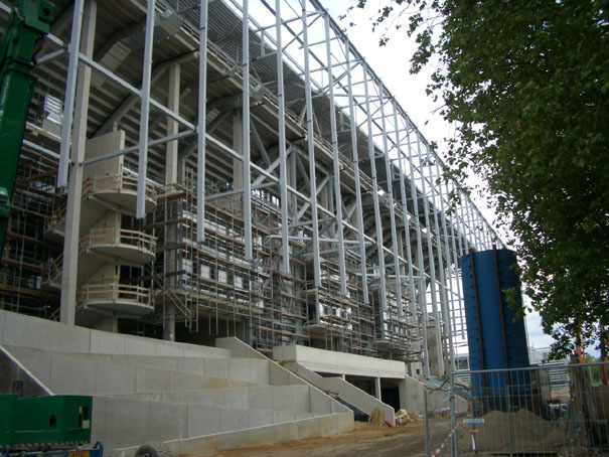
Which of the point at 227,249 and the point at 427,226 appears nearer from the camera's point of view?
the point at 227,249

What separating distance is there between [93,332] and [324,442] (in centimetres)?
875

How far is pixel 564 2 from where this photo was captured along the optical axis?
430 inches

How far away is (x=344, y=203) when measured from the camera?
174 ft

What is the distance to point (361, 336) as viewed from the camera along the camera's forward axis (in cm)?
5088

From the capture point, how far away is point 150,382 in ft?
61.1

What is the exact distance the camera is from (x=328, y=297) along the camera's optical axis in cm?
4378

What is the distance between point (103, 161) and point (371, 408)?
17.2m

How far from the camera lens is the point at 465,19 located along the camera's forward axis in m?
13.3

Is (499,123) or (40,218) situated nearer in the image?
(499,123)

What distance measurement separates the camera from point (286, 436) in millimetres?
18797

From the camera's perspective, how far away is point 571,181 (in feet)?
43.1

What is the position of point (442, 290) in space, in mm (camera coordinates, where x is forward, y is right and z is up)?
(58344, 13790, -6191)

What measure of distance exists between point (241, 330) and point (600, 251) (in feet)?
76.6

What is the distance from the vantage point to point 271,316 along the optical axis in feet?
118

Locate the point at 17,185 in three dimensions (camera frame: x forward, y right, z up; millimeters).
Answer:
(26766, -13161, 1963)

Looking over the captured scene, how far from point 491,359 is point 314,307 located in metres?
30.4

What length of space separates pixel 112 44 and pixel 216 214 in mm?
10215

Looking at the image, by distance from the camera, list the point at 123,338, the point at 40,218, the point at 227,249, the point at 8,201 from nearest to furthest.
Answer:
the point at 8,201
the point at 123,338
the point at 40,218
the point at 227,249

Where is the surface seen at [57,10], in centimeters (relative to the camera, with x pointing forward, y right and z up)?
(2689, -1137, 1004)

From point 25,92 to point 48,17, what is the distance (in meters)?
1.58

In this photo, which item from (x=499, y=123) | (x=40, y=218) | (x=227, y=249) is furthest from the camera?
(x=227, y=249)

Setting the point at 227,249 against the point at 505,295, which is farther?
the point at 227,249
